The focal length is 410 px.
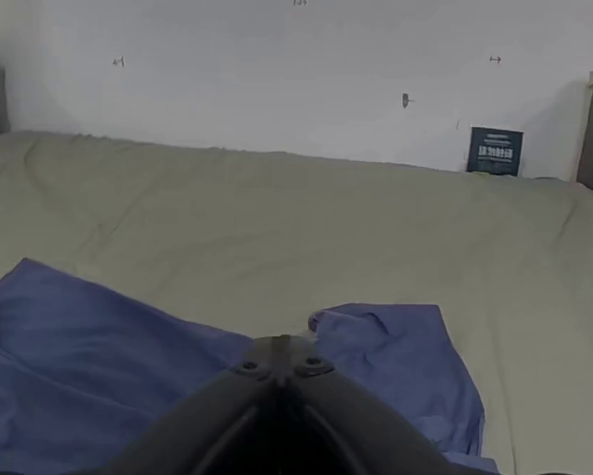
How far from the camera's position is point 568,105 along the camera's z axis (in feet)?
3.491

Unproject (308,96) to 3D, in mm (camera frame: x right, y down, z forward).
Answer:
(41, -434, 1198)

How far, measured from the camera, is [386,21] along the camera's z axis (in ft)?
3.483

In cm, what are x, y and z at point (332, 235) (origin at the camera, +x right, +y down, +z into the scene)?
(6.3, -0.2, 71.0)

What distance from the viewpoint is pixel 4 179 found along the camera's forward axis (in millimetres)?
831

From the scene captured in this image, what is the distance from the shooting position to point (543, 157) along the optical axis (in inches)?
45.41

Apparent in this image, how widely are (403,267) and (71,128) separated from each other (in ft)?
4.521

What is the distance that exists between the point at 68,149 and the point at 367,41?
987 millimetres

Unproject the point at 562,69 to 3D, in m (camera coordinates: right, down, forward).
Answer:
(0.850, -0.490, 1.020)

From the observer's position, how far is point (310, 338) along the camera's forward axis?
47.2 cm

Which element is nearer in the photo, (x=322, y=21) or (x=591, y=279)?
(x=591, y=279)

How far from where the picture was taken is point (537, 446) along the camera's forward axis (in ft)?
1.083

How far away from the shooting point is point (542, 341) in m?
0.459

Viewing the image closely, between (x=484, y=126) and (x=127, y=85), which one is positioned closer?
(x=484, y=126)

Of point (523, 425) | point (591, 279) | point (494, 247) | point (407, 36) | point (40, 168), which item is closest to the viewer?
point (523, 425)

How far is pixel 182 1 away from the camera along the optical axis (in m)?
1.118

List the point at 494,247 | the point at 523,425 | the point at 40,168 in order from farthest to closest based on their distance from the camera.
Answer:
the point at 40,168, the point at 494,247, the point at 523,425

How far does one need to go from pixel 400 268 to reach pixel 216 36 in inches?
37.97

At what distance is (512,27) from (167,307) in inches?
47.10

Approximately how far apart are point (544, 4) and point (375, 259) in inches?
39.81

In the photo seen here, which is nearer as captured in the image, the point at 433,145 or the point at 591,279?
the point at 591,279

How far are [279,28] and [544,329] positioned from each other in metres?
1.072

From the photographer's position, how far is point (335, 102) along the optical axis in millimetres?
1194
